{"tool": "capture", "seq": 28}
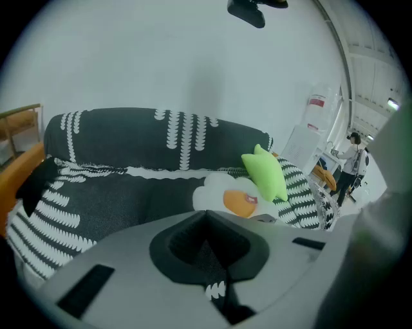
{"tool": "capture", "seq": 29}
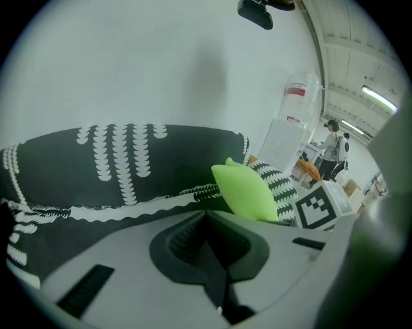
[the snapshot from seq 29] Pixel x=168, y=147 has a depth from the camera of 0.34 meters.
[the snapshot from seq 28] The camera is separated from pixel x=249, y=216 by 0.29 meters.
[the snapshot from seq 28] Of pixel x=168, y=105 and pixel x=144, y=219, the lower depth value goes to pixel x=144, y=219.
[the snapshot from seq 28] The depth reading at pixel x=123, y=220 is 0.22 meters.
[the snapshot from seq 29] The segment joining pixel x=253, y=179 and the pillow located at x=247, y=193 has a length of 0.05 meters.
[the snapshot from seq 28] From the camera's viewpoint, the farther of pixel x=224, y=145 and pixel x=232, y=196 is pixel x=224, y=145.
